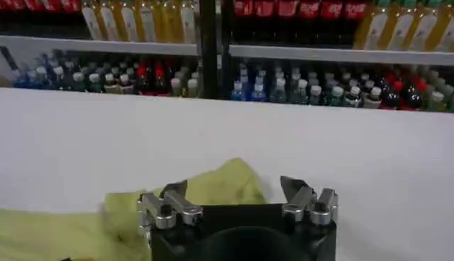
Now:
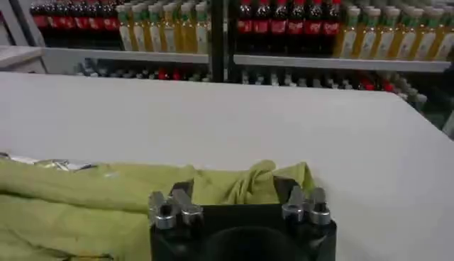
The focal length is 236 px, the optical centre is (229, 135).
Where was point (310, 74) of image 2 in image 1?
[322, 66]
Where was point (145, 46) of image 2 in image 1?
[118, 34]
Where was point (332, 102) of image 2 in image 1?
[389, 137]
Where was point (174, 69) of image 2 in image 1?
[156, 61]
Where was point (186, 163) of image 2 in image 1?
out of view
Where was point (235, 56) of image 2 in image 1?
[231, 47]
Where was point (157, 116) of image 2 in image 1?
[98, 176]
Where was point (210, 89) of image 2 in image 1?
[194, 110]
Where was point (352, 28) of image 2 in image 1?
[383, 9]
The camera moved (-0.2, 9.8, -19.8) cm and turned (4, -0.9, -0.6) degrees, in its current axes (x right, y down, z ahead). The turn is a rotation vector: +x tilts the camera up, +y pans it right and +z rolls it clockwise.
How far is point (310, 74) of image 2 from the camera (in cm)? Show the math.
Match in image 1: (322, 66)
Lens distortion: small
With the camera's turn undone = (322, 66) rotated by (-4, 0.9, 0.6) degrees = (325, 84)
Parallax in x = 325 - 310 = 15 px
Pixels from centre = 325 - 229 = 96 px
Depth = (focal length * move right - pixels from centre * move ahead) / parallax = (236 * (-0.2) - 96 * (-19.8)) / 15 = (-47.2 - (-1900.8)) / 15 = 1853.6 / 15 = 123.6 cm
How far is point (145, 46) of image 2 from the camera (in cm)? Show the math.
Match in image 1: (118, 34)
Lens distortion: small
With the camera's turn undone = (118, 34) rotated by (-4, 0.9, 0.6) degrees = (126, 53)
Parallax in x = 126 - 145 = -19 px
Pixels from centre = 126 - 229 = -103 px
Depth = (focal length * move right - pixels from centre * move ahead) / parallax = (236 * (-0.2) - (-103) * (-19.8)) / (-19) = (-47.2 - 2039.4) / (-19) = -2086.6 / (-19) = 109.8 cm
